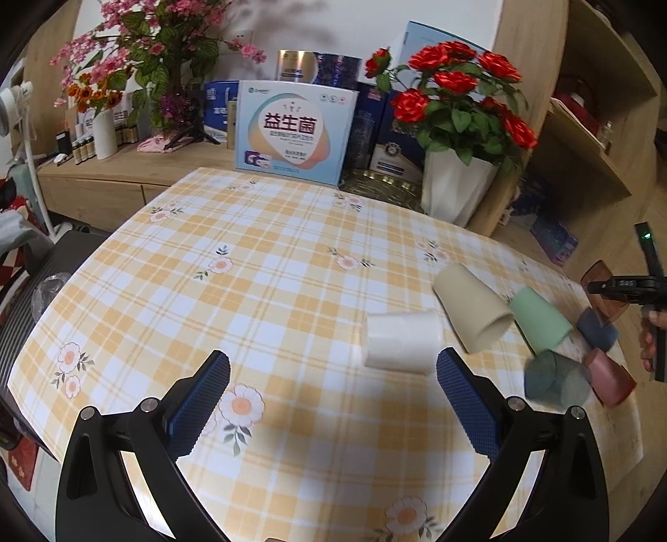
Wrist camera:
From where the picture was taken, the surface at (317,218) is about 41.9 cm away.
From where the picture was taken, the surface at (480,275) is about 39.8 cm away.
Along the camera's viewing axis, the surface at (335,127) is 49.7 cm out.
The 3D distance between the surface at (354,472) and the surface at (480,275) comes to 37.5 cm.
